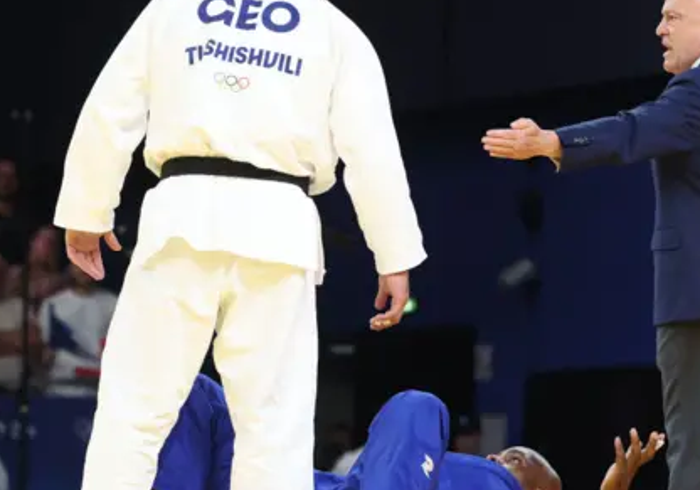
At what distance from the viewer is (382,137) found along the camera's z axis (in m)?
6.67

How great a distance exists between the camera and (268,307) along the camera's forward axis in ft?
21.3

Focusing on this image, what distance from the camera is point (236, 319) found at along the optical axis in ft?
21.4

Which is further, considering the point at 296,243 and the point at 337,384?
the point at 337,384

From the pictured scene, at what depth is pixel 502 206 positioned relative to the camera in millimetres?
18725

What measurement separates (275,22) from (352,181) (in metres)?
0.34

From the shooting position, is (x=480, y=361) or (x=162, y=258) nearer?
(x=162, y=258)

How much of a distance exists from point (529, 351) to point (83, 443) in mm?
4397

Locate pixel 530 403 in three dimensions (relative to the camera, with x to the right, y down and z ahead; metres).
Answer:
(0.92, 0.81, 18.26)

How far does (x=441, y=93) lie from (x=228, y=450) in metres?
11.4

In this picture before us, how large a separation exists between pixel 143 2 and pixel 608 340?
2.96 metres

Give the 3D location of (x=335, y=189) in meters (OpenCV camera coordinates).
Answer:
(-0.08, -0.30, 19.02)

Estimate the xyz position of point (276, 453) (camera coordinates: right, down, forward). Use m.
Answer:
(-0.13, 0.37, 6.41)

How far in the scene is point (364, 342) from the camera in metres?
18.8

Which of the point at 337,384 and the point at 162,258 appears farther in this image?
the point at 337,384

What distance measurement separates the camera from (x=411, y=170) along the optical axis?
1912 centimetres

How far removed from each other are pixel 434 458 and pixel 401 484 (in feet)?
0.72

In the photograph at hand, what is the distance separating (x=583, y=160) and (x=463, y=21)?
1092 cm

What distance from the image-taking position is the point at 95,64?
1847 centimetres

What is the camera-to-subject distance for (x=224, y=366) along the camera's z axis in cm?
650

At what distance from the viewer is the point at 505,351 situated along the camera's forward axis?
1856 cm
